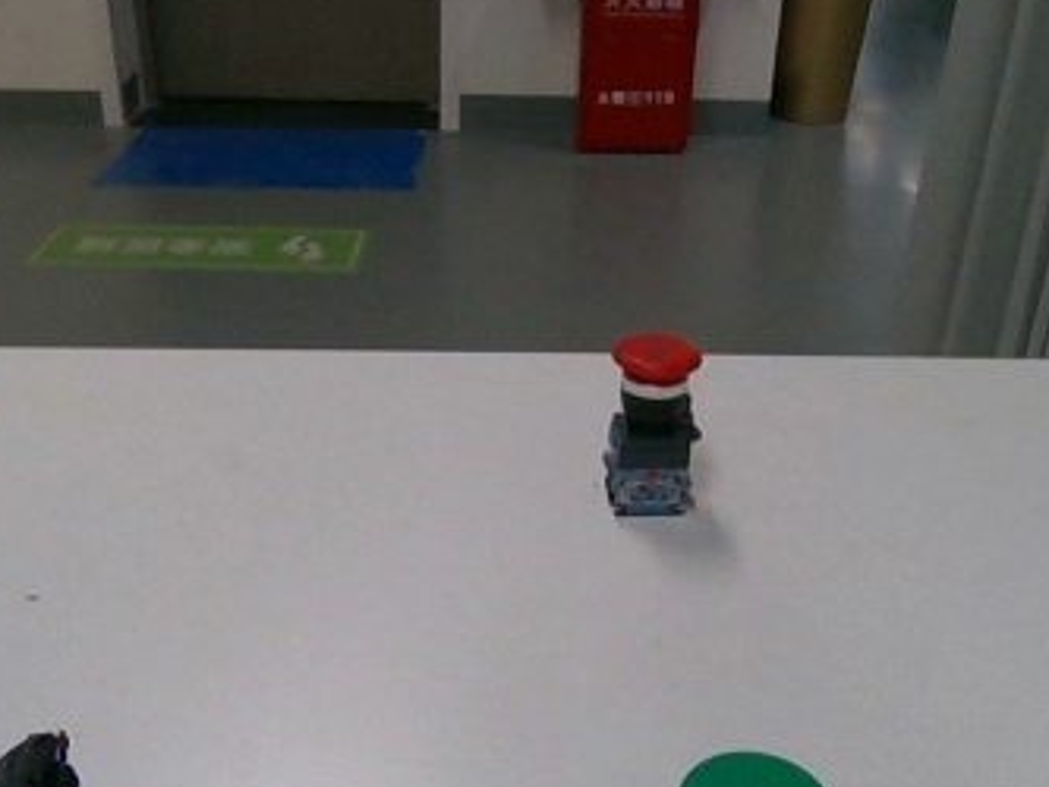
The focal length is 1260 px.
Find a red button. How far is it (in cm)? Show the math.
Position in the image: (653, 357)
Opposite edges: (615, 358), (700, 358)
Span in the image = 700 - 615 = 85 px
Physical span ~ 3.6 cm
Distance = focal length * physical span / span in the image = 1260 * 3.6 / 85 = 53.4 cm
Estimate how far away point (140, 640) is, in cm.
48.3
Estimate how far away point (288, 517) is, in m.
0.559
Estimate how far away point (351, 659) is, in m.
0.473
